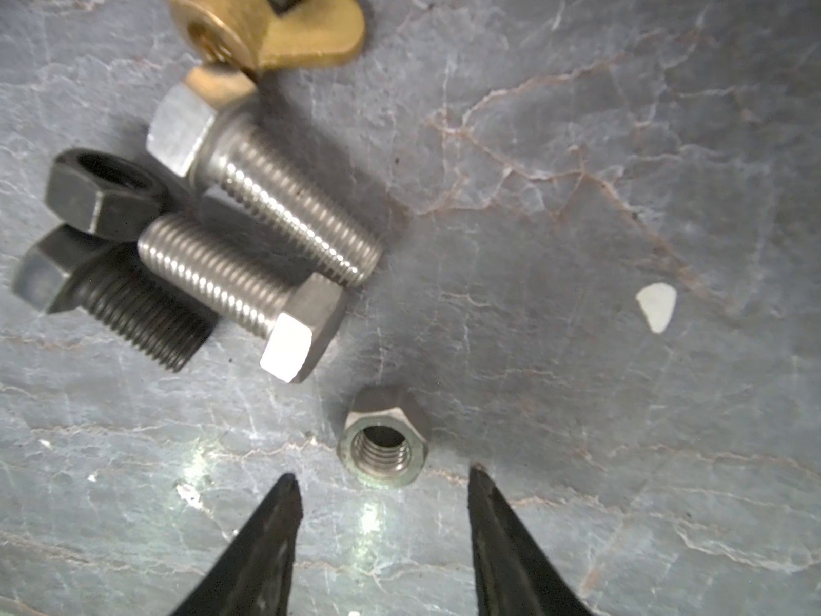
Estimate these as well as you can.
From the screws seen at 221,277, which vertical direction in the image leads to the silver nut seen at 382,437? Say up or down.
down
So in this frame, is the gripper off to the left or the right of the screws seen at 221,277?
right
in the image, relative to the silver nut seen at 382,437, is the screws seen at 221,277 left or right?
left
